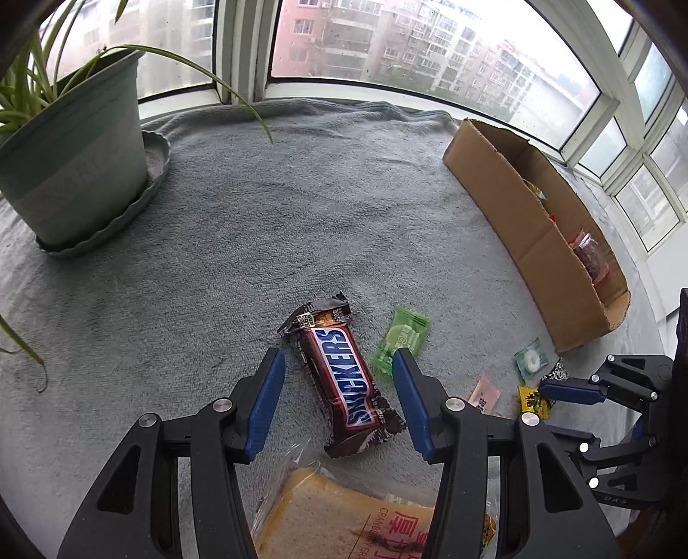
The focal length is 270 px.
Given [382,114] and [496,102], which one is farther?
[496,102]

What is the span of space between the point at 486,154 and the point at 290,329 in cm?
23.6

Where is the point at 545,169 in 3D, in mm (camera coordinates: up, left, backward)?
(167, -296, -267)

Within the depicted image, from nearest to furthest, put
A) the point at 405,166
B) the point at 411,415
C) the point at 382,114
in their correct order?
the point at 411,415 → the point at 405,166 → the point at 382,114

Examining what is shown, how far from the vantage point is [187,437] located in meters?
0.063

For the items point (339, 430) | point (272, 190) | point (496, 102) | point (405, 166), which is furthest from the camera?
point (496, 102)

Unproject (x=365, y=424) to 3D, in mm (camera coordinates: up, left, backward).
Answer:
(-65, -12, -113)

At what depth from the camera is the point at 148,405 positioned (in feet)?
0.335

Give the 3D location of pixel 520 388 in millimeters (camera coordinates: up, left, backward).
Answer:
(-72, -128, -144)

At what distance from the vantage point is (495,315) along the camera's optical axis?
17.8cm

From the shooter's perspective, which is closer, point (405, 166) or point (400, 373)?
point (400, 373)

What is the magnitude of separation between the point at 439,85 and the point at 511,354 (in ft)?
1.362

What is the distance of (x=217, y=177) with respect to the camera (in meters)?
0.184

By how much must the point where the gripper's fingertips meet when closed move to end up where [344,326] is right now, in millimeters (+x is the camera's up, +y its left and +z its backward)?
(14, -3, -4)

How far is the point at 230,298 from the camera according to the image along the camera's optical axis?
0.467 ft

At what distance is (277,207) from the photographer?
0.593ft

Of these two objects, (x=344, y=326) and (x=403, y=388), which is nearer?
(x=403, y=388)

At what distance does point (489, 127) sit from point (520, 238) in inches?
6.10

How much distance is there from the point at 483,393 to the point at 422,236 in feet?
0.411

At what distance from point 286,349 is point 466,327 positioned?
0.120 metres

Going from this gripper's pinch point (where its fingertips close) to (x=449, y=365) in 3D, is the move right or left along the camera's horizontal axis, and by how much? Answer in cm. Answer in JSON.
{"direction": "right", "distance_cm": 6.9}

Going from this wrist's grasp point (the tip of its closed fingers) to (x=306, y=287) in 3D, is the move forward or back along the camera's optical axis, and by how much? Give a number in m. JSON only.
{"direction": "forward", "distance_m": 0.025}

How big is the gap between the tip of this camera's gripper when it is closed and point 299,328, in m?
0.024

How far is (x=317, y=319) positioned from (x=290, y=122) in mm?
223

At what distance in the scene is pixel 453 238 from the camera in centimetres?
20.6

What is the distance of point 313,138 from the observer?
9.24 inches

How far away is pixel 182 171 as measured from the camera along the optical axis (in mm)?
181
